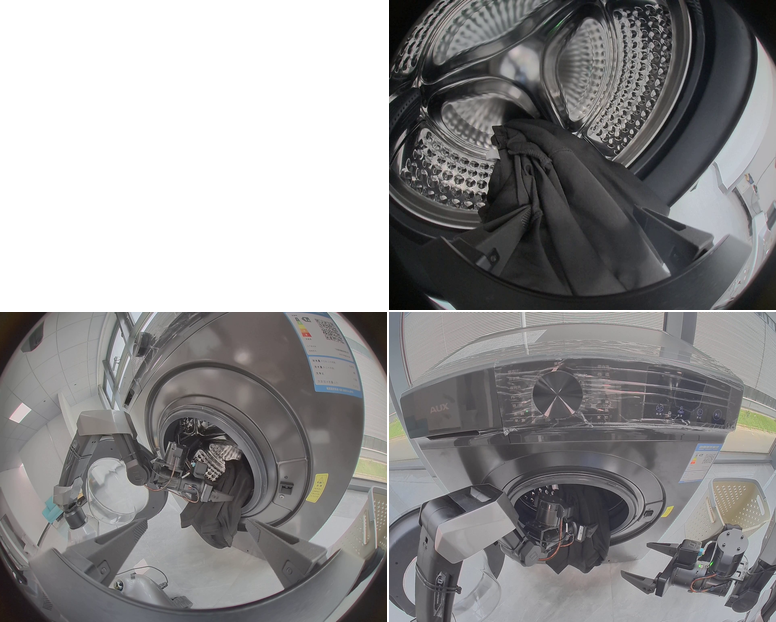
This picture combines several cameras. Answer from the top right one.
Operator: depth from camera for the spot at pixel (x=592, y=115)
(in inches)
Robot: 12.7 in
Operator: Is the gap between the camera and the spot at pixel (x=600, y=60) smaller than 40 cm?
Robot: yes
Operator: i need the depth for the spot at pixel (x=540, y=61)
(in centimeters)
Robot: 14.9 cm
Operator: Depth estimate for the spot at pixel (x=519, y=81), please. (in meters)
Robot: 0.161 m
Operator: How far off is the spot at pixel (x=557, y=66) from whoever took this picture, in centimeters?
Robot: 18.1 cm
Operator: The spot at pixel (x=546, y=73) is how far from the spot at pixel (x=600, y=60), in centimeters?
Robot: 15.1 cm
